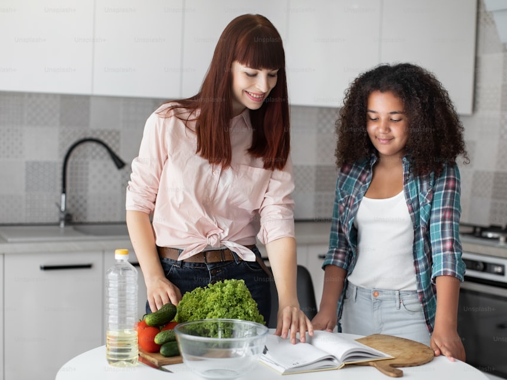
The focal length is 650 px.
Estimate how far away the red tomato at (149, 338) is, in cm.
140.9
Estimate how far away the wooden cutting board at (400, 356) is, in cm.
149.8
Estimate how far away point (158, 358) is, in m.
1.39
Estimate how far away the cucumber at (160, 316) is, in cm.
141.1
